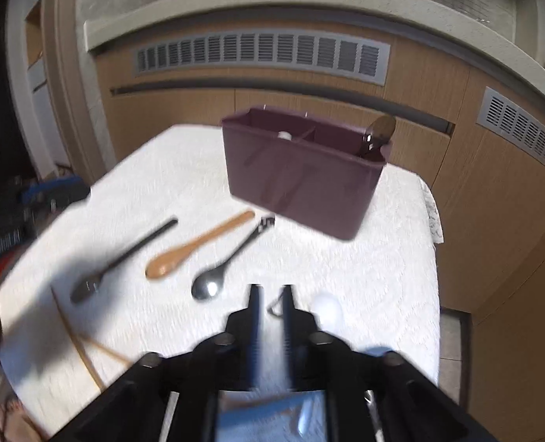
Work out how far point (314, 426) is from the camera's viewpoint. (Unit: cm) Return JSON.
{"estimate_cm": 12.9}
For this image, determine the depth of point (183, 289). (Unit: cm) Return JSON.
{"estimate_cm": 21.7}
Estimate the real-world distance between point (211, 242) and point (389, 133). (Unit: cm) Return JSON.
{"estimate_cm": 23.2}
Find the depth of point (211, 242). (Unit: cm) Return JSON.
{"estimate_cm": 26.3}
Give the depth of point (199, 284) relative to the camera. (Unit: cm) Return JSON.
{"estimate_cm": 21.7}
What's the straight distance from point (199, 284) over to point (183, 289) (cm)? Return JSON.
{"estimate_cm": 1.9}
What distance is there between point (174, 361) and point (394, 283) (cm)? Return JSON.
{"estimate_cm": 23.1}
Which lies at a shorter distance from the camera: point (394, 283) or point (174, 361)? Return JSON.
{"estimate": "point (174, 361)"}
